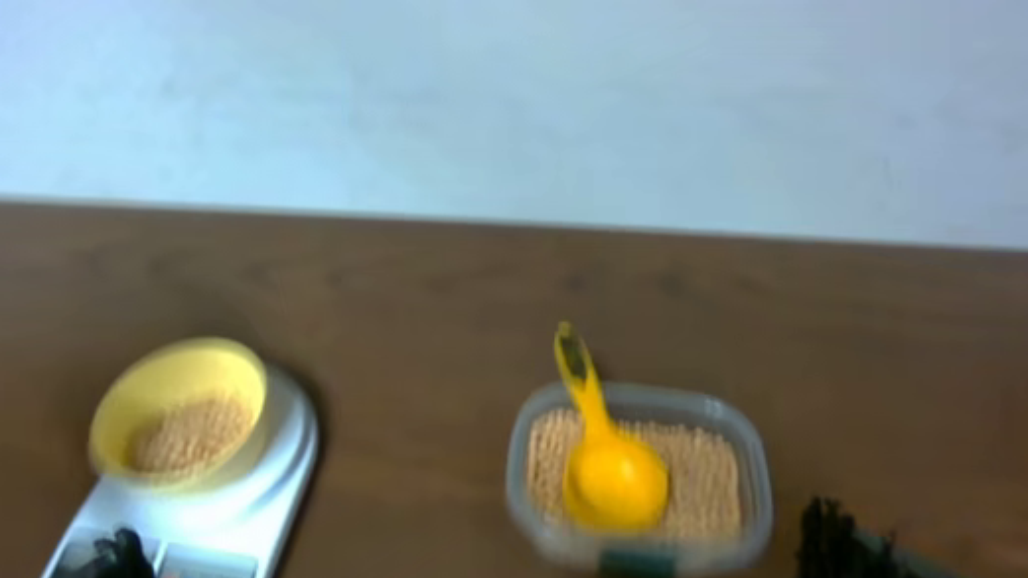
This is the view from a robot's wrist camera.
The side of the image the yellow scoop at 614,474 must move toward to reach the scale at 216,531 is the left.
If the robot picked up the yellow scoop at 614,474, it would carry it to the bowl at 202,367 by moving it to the left in the frame.
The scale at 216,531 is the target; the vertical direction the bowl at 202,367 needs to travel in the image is down.
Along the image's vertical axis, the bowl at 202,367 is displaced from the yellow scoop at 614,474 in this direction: up.
